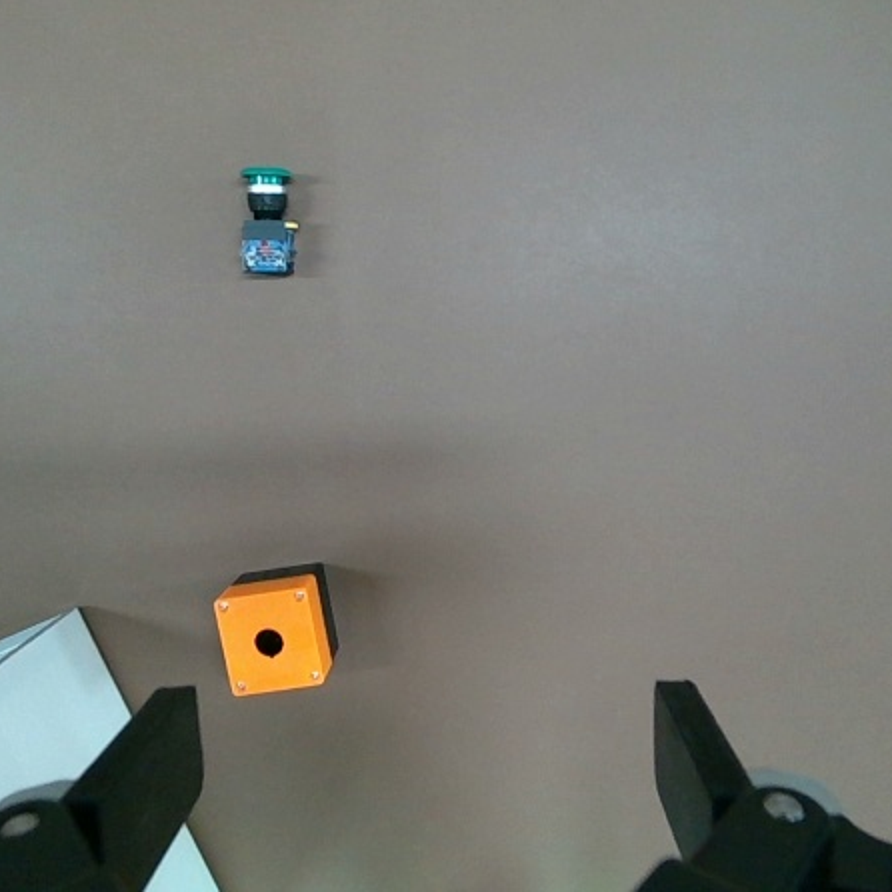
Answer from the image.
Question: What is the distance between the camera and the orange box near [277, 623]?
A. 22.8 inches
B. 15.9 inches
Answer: A

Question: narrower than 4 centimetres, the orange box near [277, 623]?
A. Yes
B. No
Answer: B

